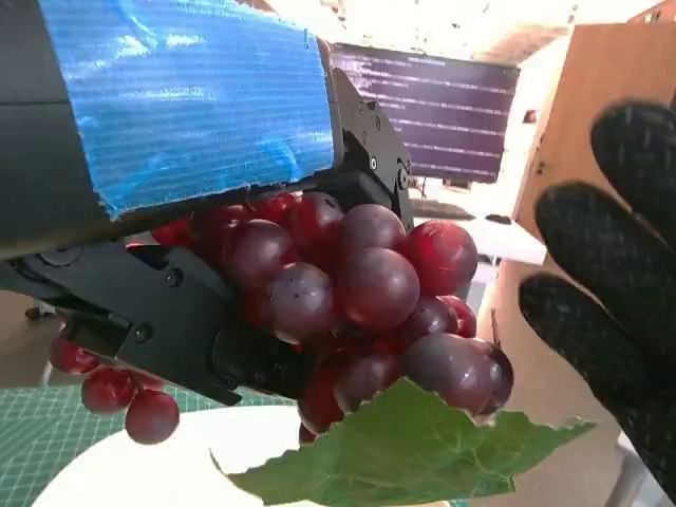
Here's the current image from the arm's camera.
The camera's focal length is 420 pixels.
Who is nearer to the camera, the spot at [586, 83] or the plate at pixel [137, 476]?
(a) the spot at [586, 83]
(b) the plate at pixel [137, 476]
(b) the plate at pixel [137, 476]
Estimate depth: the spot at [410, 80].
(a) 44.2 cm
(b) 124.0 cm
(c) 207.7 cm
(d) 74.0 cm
(b) 124.0 cm
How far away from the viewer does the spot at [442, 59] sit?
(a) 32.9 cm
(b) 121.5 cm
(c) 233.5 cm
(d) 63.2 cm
(b) 121.5 cm
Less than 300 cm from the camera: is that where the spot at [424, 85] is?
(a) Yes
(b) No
(a) Yes
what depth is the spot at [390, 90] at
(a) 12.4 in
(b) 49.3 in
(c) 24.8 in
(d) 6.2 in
(b) 49.3 in
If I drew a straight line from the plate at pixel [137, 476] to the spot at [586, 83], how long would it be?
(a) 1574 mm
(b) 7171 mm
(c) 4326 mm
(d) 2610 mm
(c) 4326 mm
